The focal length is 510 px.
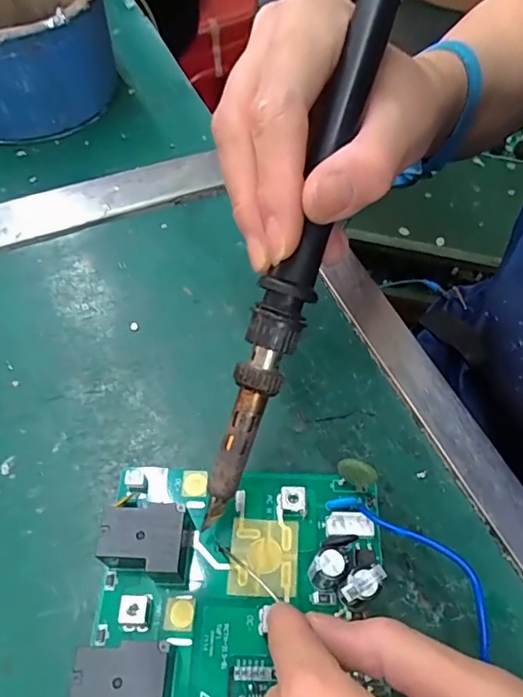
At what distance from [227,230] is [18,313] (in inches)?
4.92

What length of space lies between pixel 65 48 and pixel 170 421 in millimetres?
228

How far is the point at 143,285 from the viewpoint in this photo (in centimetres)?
28.5

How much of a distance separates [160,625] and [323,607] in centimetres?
6.4

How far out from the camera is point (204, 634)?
7.21 inches

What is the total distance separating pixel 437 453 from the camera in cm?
23.3

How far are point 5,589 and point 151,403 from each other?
9.9cm

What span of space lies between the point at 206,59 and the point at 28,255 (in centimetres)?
95.0

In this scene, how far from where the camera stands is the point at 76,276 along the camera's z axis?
0.29 meters

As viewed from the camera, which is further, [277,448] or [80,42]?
[80,42]

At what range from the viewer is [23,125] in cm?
33.0

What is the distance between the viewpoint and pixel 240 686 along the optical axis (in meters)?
0.17

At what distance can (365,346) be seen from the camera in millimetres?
267

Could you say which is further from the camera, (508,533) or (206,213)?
(206,213)

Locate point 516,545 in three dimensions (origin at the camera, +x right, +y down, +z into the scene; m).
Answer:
(0.110, 0.085, 0.205)

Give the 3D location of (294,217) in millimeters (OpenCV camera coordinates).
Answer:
(11, -41, 171)

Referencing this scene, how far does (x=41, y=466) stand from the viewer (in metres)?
0.23

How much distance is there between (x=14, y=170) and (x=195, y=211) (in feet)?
0.38

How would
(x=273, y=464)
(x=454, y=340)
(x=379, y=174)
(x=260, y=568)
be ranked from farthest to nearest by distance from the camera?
1. (x=454, y=340)
2. (x=273, y=464)
3. (x=260, y=568)
4. (x=379, y=174)

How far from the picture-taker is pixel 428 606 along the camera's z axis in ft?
0.64

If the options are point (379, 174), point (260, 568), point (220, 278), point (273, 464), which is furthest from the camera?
point (220, 278)

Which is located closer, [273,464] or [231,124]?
[231,124]

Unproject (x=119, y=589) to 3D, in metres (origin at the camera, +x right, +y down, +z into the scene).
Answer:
(-0.057, 0.097, 0.193)
